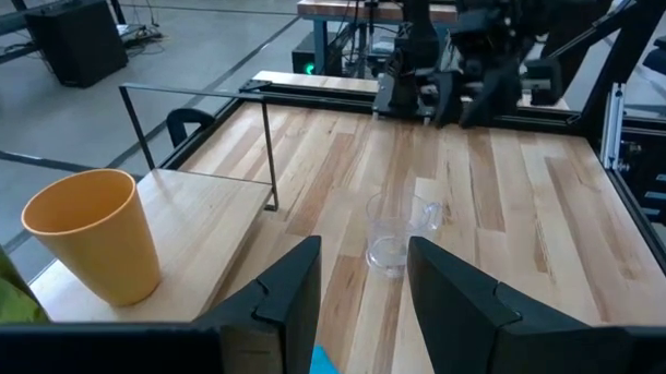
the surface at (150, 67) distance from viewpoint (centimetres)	341
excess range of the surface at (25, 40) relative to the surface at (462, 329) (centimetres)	336
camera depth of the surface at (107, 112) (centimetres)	278
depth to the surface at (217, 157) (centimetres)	66
